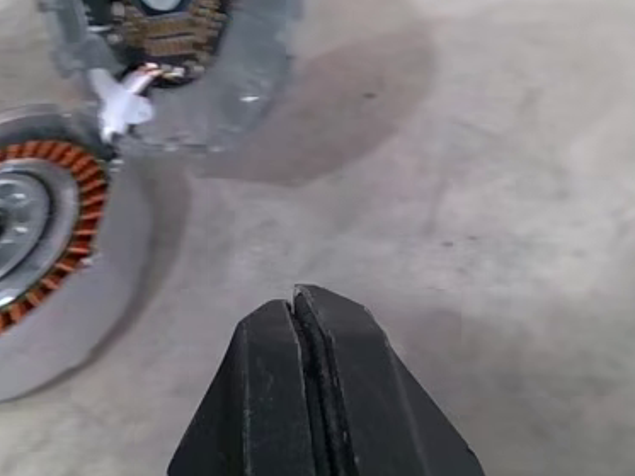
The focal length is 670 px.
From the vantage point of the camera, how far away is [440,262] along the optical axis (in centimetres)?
17.6

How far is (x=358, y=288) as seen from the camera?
0.177 m

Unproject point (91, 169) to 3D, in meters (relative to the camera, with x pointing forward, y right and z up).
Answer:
(0.199, -0.068, 0.021)

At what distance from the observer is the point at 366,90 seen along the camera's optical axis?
0.222 meters

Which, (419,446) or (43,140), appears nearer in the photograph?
(419,446)

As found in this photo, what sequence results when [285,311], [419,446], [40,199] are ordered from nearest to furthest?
1. [419,446]
2. [285,311]
3. [40,199]

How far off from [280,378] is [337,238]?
4.62 inches

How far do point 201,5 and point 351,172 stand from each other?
6.5 cm

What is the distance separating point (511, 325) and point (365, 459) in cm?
10.6

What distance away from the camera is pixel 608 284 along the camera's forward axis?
6.41 inches

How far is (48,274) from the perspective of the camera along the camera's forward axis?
0.573ft

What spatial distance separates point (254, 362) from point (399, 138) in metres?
0.142

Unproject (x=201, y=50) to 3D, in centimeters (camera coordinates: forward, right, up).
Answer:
(16.7, -2.9, 4.6)

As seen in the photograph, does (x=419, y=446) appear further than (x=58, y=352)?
No

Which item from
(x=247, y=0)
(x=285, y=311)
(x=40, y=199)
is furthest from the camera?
(x=40, y=199)

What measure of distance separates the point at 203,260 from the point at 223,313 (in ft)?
0.066

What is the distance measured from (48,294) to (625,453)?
137mm

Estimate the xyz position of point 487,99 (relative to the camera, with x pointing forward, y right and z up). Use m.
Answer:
(0.208, 0.049, 0.040)

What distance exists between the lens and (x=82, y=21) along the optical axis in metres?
0.185

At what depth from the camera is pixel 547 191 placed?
183mm

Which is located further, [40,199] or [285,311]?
[40,199]

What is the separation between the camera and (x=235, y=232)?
199 millimetres

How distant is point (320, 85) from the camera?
0.750 ft
